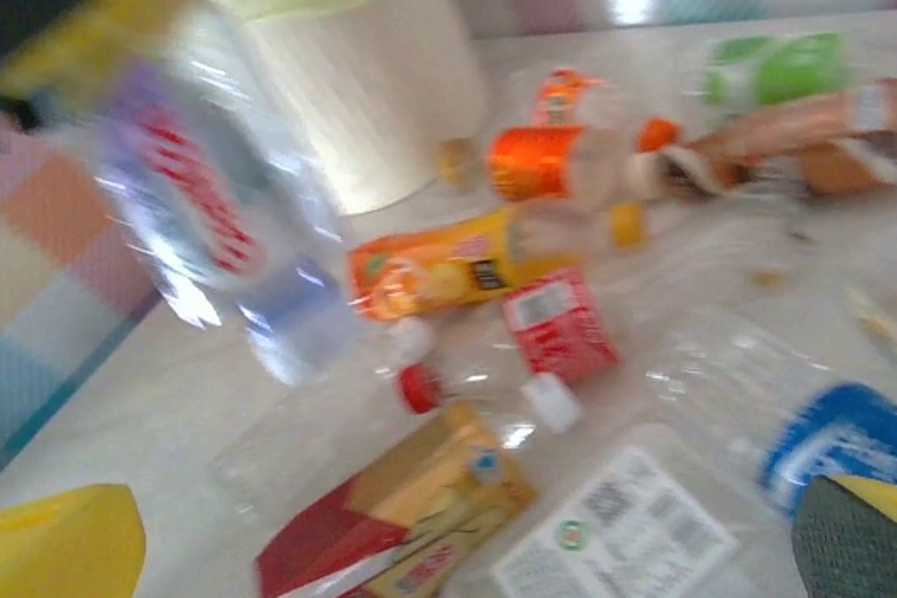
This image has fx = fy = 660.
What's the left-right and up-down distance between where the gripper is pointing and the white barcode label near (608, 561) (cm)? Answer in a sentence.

It needs 5.9 centimetres right and 15.3 centimetres down.

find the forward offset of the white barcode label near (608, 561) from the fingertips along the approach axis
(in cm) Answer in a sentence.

It's 11.8 centimetres.

